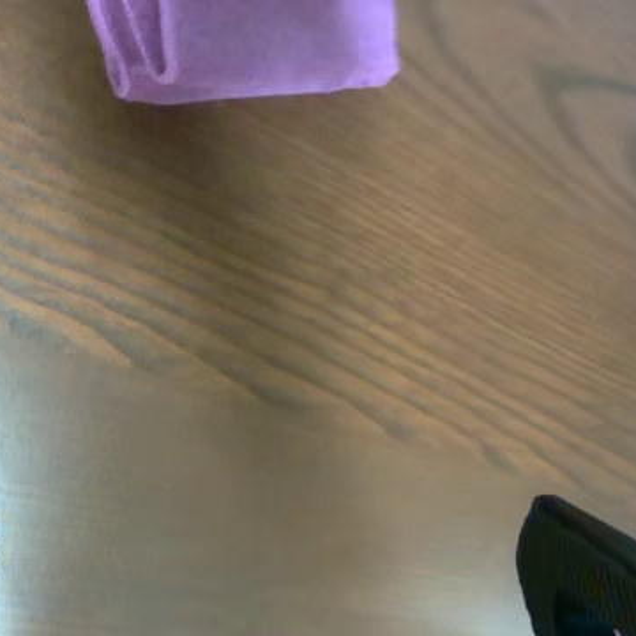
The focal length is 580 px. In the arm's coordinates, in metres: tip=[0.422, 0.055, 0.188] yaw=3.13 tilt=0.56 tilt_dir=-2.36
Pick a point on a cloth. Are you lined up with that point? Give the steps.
Cloth: at (193, 50)
Spot straight below the gripper: (83, 361)
Gap right in the picture ~ 0.037 m
Gap up in the picture ~ 0.133 m
Picture right, in the arm's axes = (cos(yaw), sin(yaw)) = (cos(3.13), sin(3.13)) = (-1.000, 0.012)
Picture up, in the arm's axes = (-sin(yaw), cos(yaw)) = (-0.012, -1.000)
Move = gap right * picture right + gap up * picture up = 0.037 * (-1.000, 0.012) + 0.133 * (-0.012, -1.000) = (-0.039, -0.133) m
Target = tip + move = (0.422, 0.055) + (-0.039, -0.133) = (0.383, -0.078) m
Distance to move = sqrt((-0.039)**2 + (-0.133)**2) = 0.139 m
Lined up (within 0.02 m)? 0.139 >= 0.02, so no
